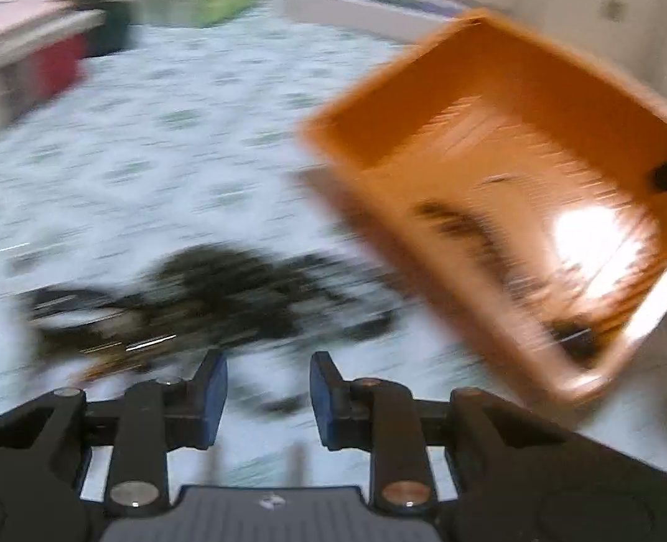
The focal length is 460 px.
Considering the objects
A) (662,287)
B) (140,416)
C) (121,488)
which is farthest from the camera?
(662,287)

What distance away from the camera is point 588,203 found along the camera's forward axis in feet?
0.992

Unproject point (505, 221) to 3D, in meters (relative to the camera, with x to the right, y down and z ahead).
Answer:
(0.123, -0.034, 0.313)

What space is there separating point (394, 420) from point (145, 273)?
205mm

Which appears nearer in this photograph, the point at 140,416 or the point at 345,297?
the point at 140,416

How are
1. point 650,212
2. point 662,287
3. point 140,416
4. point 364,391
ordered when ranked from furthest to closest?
point 650,212 > point 662,287 > point 364,391 > point 140,416

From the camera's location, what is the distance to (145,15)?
613 mm

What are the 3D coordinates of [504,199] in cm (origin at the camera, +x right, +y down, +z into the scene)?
(12.7, -5.1, 32.2)

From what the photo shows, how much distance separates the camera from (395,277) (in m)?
0.286

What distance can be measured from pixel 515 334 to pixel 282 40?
0.545m

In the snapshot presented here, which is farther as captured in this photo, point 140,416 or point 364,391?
point 364,391

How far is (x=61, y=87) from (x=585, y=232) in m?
0.519

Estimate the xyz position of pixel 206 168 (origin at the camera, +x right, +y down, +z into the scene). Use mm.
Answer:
(-97, -78, 340)

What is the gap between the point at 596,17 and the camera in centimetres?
140.1

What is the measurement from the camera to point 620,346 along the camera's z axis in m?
0.194

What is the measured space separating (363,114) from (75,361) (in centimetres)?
26.3

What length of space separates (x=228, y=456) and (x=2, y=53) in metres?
0.386

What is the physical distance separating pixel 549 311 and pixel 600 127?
0.150m

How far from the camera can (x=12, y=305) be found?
0.212 metres

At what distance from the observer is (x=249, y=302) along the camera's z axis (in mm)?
214

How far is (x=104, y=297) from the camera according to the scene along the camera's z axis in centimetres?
19.3

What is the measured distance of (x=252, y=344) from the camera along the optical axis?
0.751ft

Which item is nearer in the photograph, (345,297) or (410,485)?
(410,485)
